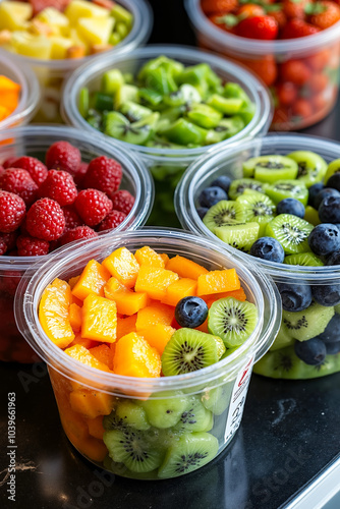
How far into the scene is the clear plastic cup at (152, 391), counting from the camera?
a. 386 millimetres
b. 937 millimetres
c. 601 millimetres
a

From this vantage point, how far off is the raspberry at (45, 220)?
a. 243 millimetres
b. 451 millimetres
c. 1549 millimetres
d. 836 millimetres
b

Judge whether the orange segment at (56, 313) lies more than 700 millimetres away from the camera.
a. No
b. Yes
a

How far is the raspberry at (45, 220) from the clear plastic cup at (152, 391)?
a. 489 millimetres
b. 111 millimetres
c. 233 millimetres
b

